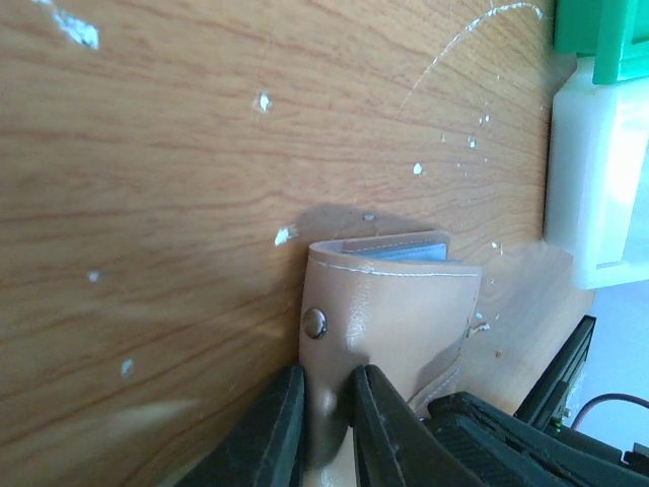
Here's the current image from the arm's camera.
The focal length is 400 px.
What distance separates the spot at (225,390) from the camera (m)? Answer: 0.082 m
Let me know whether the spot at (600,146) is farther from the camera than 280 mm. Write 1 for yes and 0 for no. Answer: 0
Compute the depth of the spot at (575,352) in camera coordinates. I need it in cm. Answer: 51.7 cm
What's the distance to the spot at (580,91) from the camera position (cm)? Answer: 19.8 cm
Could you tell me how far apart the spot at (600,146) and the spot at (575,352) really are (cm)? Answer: 42.8 cm
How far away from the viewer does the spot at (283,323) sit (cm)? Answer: 9.2 cm
